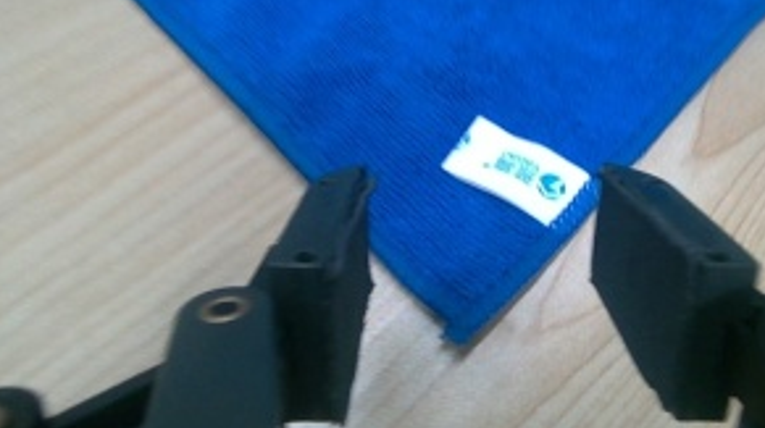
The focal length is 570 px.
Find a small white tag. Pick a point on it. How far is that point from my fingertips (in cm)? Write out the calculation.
Where the fingertips would meet: at (472, 216), depth: about 11.4 cm
Small white tag: at (498, 161), depth: about 15.9 cm
Forward = object depth - fingertip depth = 15.9 - 11.4 = 4.5 cm
Right of the fingertips: about 1.1 cm
Down from the fingertips: about -1.2 cm
Total distance = sqrt(forward^2 + right^2 + down^2) = sqrt(4.5^2 + 1.1^2 + (-1.2)^2) = 4.8 cm
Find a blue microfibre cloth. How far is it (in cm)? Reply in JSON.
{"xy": [393, 1], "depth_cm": 19.3}
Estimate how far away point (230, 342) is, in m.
0.06
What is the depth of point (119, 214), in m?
0.15
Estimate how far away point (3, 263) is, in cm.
14.7
